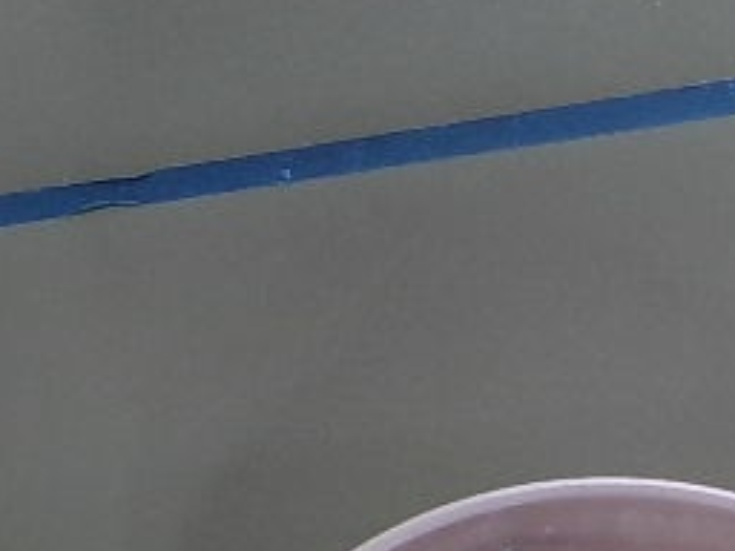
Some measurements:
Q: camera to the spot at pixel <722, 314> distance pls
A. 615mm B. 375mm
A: B. 375mm
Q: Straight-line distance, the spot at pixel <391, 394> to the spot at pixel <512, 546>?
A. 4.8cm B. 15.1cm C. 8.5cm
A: C. 8.5cm
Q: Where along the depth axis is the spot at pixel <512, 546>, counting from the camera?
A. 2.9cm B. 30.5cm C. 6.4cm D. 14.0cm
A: B. 30.5cm
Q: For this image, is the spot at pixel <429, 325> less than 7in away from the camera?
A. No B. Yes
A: A. No
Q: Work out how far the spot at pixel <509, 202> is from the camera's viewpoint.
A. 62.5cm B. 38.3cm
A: B. 38.3cm
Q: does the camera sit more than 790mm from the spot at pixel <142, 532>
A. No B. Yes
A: A. No
